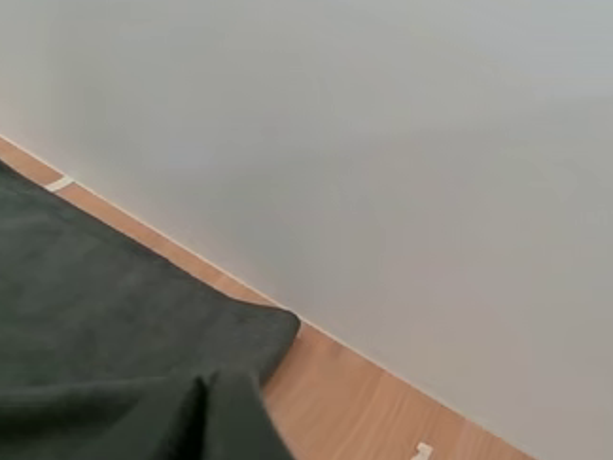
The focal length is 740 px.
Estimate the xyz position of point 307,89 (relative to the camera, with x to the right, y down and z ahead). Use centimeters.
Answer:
(0.1, -11.7, 60.9)

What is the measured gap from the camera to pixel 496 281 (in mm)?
600

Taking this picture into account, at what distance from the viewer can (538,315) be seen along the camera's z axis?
0.59 metres

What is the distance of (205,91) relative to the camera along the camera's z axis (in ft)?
2.15

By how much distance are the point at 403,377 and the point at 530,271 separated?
0.543 feet

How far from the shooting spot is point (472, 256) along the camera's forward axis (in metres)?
0.60

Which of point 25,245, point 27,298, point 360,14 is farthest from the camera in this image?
point 25,245

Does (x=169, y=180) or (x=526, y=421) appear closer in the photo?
(x=526, y=421)

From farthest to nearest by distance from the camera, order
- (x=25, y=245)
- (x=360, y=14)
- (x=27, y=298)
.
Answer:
(x=25, y=245)
(x=27, y=298)
(x=360, y=14)

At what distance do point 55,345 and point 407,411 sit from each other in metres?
0.30

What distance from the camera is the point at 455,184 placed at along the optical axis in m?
0.58

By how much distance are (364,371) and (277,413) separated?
109 mm

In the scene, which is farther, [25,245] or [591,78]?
[25,245]

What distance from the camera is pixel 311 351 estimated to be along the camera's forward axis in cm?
67.4

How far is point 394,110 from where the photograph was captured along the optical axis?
583mm

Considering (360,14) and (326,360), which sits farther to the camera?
(326,360)

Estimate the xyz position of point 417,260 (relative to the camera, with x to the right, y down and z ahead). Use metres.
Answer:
(0.094, 0.026, 0.627)

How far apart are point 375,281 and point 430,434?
0.454 feet

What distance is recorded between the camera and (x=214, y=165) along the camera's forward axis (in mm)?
684

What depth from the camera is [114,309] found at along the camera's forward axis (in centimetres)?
63.5

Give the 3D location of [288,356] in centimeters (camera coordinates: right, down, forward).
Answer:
(-1.6, 11.3, 65.7)

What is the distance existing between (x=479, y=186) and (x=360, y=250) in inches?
4.96

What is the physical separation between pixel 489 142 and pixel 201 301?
0.29 meters
